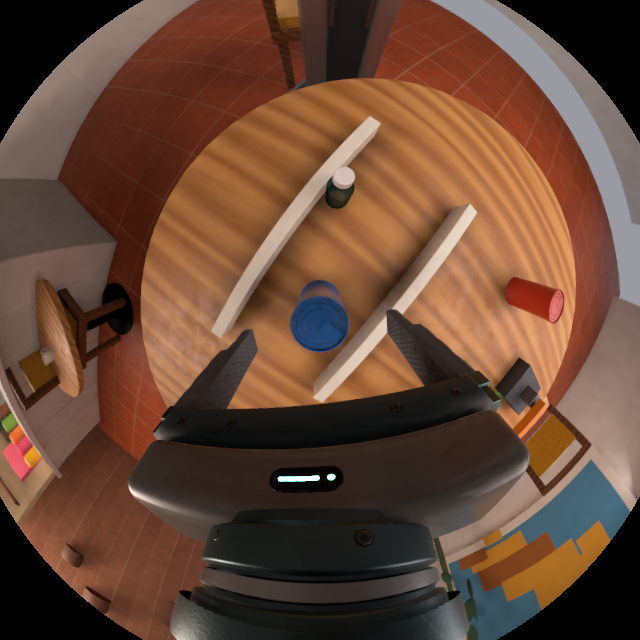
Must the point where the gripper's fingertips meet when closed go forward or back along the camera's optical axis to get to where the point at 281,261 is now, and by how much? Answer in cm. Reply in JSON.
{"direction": "forward", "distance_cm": 11.4}

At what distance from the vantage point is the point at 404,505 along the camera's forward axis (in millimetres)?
34

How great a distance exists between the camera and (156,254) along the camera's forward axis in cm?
31.2

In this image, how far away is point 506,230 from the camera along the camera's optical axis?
29.3 cm

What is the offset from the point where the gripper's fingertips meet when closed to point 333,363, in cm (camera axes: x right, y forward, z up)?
(2.3, 15.6, -6.2)

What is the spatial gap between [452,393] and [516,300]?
1.353 feet

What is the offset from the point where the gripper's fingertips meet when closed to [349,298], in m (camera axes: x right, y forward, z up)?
(0.046, 0.132, 0.044)

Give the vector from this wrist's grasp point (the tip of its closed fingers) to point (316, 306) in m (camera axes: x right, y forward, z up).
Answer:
(-0.004, 0.016, 0.025)

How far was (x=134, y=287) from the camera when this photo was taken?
109.7cm

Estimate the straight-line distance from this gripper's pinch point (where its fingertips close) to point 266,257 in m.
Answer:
0.14

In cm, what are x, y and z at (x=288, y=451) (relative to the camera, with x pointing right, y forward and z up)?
(-0.9, 5.6, -3.8)

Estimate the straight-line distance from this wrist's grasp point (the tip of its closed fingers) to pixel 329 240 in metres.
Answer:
0.17

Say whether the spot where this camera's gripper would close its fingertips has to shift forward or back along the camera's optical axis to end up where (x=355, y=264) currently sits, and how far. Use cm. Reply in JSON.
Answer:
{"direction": "forward", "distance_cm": 11.5}

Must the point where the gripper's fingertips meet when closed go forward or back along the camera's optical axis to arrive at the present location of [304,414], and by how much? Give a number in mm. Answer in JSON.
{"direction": "back", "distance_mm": 136}

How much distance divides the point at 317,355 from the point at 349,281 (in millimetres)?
135

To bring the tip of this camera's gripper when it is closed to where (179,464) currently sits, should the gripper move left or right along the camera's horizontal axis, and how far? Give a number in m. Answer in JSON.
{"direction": "left", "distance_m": 0.045}

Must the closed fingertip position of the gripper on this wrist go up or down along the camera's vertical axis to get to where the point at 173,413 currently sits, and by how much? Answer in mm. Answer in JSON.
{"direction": "down", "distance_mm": 30}

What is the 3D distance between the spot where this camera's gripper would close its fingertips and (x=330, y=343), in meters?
0.04

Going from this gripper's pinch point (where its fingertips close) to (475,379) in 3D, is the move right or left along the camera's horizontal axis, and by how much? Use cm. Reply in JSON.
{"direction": "right", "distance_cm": 7.1}

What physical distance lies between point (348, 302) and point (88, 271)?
1.66 metres
